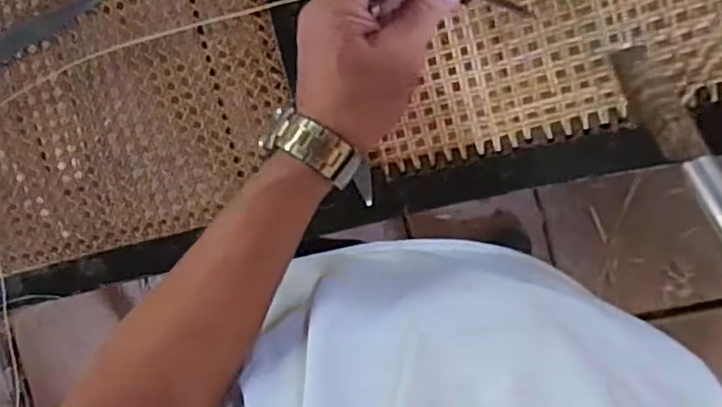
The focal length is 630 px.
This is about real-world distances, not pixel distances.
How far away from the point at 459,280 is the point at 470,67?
19.5 centimetres

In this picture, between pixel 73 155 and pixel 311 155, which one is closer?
pixel 311 155

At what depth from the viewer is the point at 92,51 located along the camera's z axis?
0.50 meters

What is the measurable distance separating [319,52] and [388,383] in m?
0.18

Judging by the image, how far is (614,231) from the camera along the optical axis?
4.397 feet

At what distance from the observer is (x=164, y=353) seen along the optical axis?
337 millimetres

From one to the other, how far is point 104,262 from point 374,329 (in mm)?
274

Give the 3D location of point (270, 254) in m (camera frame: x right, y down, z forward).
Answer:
(-0.055, 0.030, 0.365)

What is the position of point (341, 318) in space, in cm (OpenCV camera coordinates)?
(-1.5, 6.6, 37.1)

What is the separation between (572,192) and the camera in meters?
1.34

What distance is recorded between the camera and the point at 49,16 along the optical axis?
19.19 inches

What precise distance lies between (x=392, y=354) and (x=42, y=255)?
336 mm

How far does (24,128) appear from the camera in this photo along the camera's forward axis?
1.603ft

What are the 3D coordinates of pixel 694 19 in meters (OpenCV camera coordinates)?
(0.208, -0.121, 0.468)

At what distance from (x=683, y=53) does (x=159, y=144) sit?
383mm

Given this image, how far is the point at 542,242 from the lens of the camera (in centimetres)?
134.1

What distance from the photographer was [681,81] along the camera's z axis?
0.48 meters

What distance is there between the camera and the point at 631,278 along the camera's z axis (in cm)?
133.7

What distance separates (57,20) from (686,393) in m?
0.50
